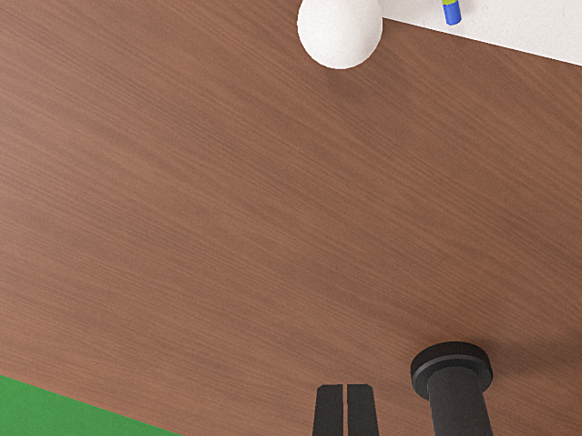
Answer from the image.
Q1. So is the ball closer to the fingertips, or pixel (494,24)?
A1. the ball

Q2. By how much, and which way, is pixel (217,99) off to the side of the gripper?
A2. 0.09 m to the left

Q3. How far to the left or right of where the gripper is pointing is pixel (560,194)?
A3. 0.19 m to the right

